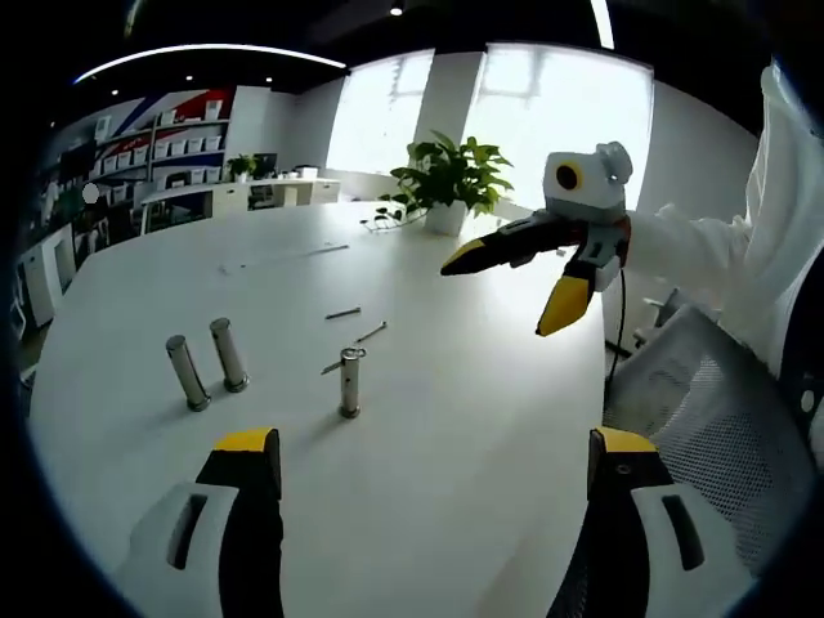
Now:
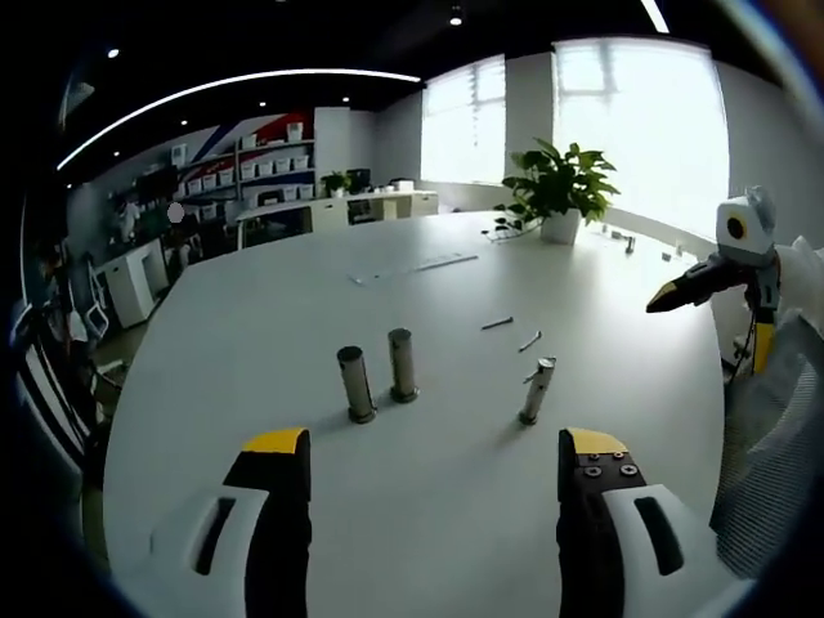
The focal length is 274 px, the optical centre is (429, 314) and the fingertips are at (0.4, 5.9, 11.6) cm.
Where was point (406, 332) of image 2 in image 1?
[226, 322]
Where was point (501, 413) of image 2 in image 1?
[322, 405]
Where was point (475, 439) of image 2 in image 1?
[295, 430]
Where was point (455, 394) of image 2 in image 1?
[282, 384]
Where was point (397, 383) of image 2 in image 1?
[225, 371]
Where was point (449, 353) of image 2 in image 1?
[291, 342]
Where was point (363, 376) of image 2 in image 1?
[190, 365]
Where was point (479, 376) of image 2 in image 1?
[310, 366]
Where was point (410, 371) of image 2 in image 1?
[235, 360]
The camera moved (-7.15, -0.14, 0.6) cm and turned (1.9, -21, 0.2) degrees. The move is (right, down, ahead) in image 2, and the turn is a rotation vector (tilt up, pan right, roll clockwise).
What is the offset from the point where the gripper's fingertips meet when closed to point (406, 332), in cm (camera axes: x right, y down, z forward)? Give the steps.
Match in image 1: (226, 322)
Lens distortion: too large to triangulate
Estimated depth ≈ 21.8 cm
Right of the camera = (x - centre x) * depth / focal length = (406 - 429) * 21.8 / 274 = -1.8 cm
Down from the camera = (y - centre y) * depth / focal length = (332 - 314) * 21.8 / 274 = 1.4 cm
Offset = (right, down, depth) - fingertips = (-1.8, 1.4, 21.8) - (0.4, 5.9, 11.6) = (-2.2, -4.5, 10.2) cm
Would the fingertips close on that exact spot? no
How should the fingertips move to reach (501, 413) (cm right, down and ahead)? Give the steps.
Match in image 1: (322, 405)
Lens distortion: too large to triangulate
Estimated depth ≈ 22.3 cm
Right of the camera ≈ 6.3 cm
Down from the camera ≈ 8.7 cm
Offset = (right, down, depth) - fingertips = (6.3, 8.7, 22.3) - (0.4, 5.9, 11.6) = (5.9, 2.8, 10.7) cm
Would the fingertips close on that exact spot? no
